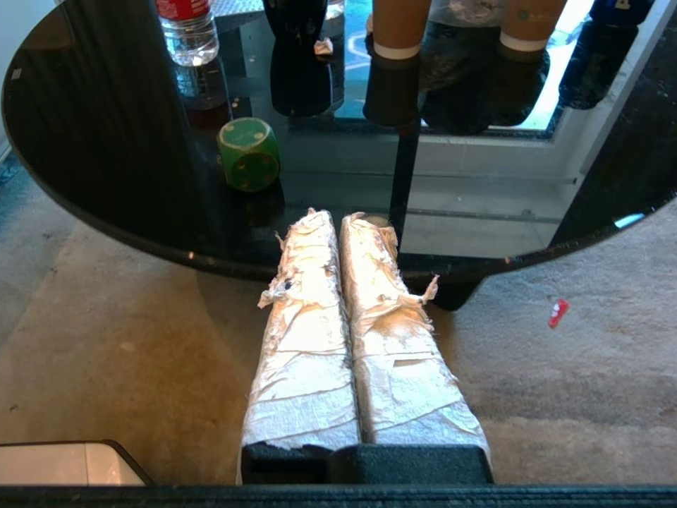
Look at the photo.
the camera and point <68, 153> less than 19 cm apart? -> Nope
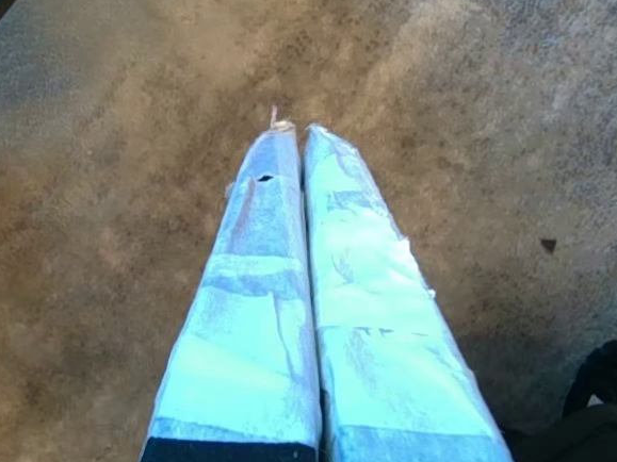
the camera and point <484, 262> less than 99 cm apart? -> Yep
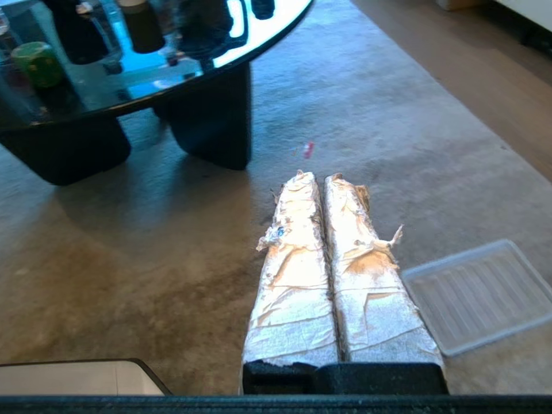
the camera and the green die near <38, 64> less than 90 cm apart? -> Yep
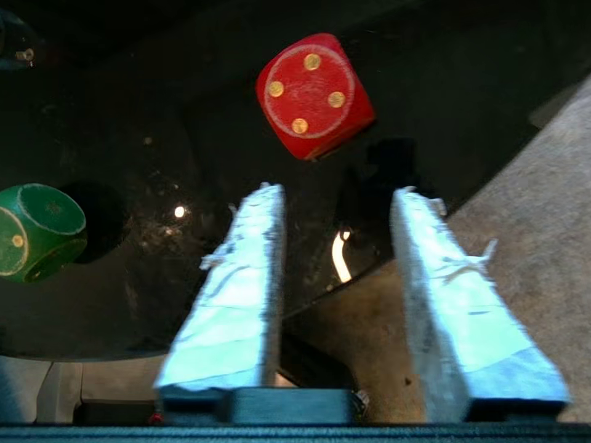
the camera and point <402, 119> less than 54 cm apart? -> Yep
